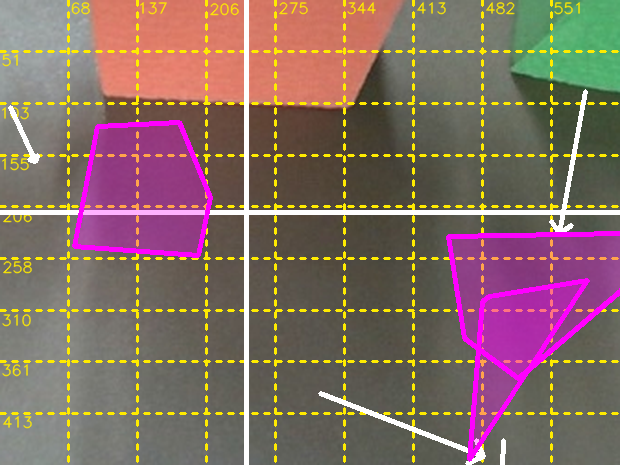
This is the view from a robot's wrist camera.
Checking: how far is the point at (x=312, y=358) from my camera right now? Roughly 6.3 in.
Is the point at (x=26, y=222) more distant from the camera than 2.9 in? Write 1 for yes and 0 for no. 1
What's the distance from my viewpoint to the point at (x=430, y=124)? Maybe 7.1 in.
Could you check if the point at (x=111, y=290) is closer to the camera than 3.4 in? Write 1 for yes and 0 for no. 0
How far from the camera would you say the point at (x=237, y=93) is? I'd say 6.5 in.
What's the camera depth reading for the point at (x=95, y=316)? Around 5.9 in.
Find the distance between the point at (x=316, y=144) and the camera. Roughly 6.8 in.
